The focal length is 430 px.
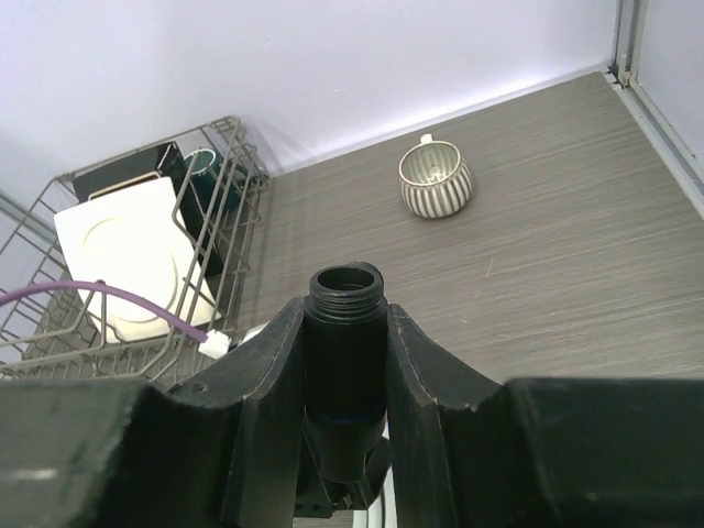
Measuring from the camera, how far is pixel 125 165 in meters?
0.65

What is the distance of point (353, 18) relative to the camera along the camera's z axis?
63.7cm

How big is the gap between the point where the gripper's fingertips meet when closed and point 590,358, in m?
0.39

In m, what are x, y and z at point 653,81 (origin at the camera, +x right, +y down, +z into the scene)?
(0.427, -0.258, 0.606)

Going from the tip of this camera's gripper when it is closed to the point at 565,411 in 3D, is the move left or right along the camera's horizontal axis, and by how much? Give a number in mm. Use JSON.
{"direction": "right", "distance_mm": 19}

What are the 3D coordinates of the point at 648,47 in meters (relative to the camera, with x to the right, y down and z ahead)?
(0.419, -0.306, 0.606)

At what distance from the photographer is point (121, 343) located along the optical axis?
0.66 metres

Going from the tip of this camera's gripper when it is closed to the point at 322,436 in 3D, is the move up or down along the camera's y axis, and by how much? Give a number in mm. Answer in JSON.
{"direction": "down", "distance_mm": 35}

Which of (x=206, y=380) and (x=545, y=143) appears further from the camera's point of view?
(x=545, y=143)

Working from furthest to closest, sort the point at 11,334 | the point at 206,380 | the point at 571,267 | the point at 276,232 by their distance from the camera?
the point at 11,334, the point at 276,232, the point at 571,267, the point at 206,380

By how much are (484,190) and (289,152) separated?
39.0cm

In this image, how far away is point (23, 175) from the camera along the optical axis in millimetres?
858

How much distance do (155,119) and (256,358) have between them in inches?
31.46

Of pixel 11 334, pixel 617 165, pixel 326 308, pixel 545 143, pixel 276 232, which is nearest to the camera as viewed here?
pixel 326 308

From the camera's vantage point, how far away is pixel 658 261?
473mm

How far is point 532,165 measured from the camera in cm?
61.3

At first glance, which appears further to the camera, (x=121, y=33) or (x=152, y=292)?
(x=121, y=33)

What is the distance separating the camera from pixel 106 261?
24.06 inches

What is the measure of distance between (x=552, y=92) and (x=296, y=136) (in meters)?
0.44

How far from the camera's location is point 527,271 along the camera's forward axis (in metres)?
0.52

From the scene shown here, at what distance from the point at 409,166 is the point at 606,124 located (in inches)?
11.30

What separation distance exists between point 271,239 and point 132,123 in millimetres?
338

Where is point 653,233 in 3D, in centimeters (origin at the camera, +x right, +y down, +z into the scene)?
(34.7, -3.4, 49.3)

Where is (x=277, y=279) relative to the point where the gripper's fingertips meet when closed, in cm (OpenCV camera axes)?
(-11.5, 0.8, 52.1)

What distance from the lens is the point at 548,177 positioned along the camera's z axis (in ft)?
1.94

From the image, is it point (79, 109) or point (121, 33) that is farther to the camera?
point (79, 109)

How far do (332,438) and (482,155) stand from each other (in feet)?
1.99
